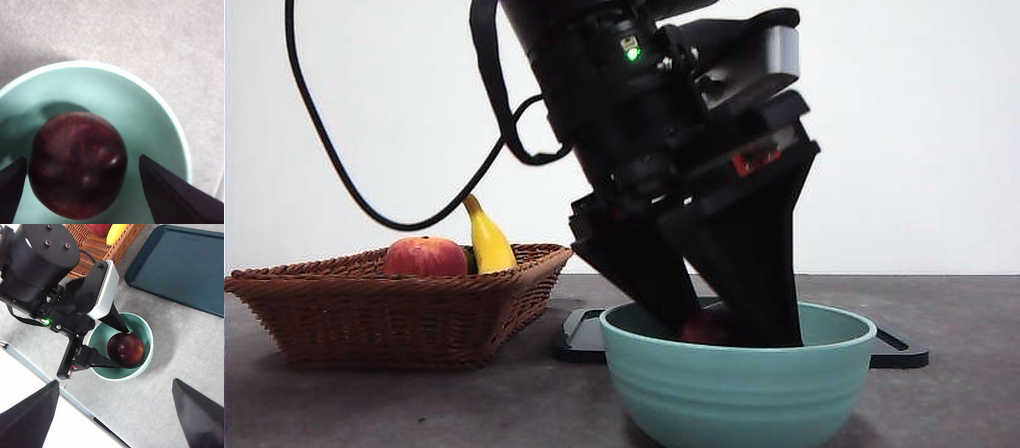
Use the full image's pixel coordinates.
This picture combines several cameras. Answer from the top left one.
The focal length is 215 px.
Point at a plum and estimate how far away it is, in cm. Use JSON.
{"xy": [78, 172], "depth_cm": 10.4}
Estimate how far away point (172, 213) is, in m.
0.086
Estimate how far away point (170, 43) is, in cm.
18.7
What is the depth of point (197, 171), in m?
0.182
